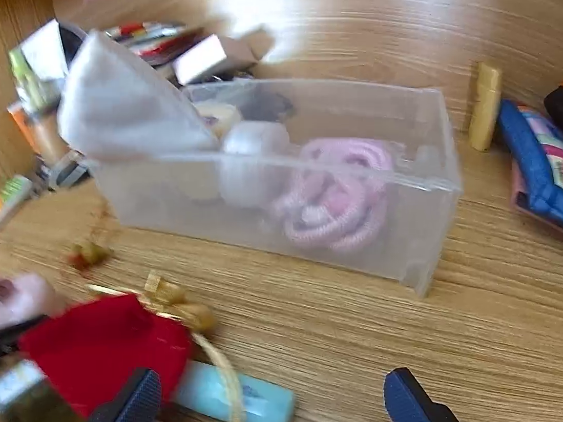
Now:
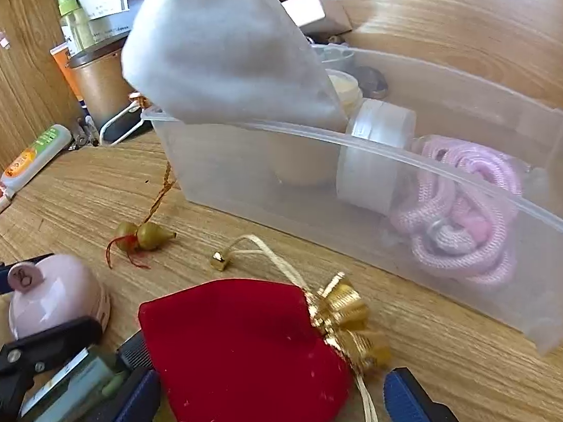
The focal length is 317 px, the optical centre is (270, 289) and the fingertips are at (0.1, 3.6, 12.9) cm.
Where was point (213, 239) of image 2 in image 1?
[140, 250]
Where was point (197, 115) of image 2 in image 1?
[110, 158]
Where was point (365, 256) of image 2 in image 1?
[251, 243]
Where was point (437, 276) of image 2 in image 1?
[306, 247]
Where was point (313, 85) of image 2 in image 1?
[184, 123]
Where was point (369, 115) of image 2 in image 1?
[237, 134]
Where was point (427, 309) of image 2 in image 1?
[302, 275]
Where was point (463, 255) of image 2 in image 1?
[322, 226]
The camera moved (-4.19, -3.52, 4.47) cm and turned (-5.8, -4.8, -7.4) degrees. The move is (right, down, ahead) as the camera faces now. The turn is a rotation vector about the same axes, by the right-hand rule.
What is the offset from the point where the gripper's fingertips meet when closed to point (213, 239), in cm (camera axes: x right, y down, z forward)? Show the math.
Same point in image 1: (140, 250)
Lens distortion: too large to triangulate
Depth by eye ≈ 19.1 cm
Right of the camera = (x - centre x) · depth / focal length = (213 - 270) · 19.1 / 317 = -3.4 cm
Down from the camera = (y - centre y) · depth / focal length = (239 - 289) · 19.1 / 317 = -3.0 cm
From the fingertips = (right, down, depth) - fingertips = (-3.4, -3.0, 19.1) - (0.1, 3.6, 12.9) = (-3.5, -6.6, 6.2) cm
Between the fingers? no
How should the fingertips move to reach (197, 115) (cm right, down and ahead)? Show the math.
Same point in image 1: (110, 158)
Lens distortion: too large to triangulate
Depth by eye ≈ 11.8 cm
Right of the camera ≈ -3.1 cm
Down from the camera ≈ -7.4 cm
From the fingertips = (right, down, depth) - fingertips = (-3.1, -7.4, 11.8) - (0.1, 3.6, 12.9) = (-3.2, -11.0, -1.1) cm
Between the fingers? no
